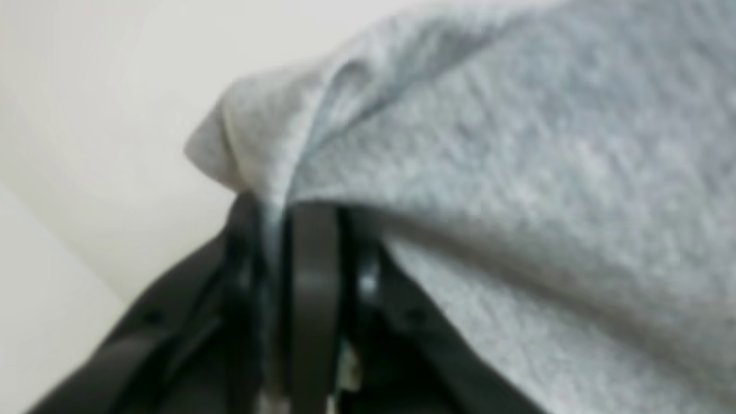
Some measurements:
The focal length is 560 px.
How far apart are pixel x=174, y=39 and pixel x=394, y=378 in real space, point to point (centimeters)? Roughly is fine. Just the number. 30
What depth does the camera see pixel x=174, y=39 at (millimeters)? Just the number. 330
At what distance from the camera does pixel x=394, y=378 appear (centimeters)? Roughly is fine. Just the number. 8
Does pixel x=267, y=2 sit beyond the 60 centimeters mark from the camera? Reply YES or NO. NO
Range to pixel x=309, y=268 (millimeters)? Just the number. 92
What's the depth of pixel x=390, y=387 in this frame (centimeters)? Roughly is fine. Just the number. 9
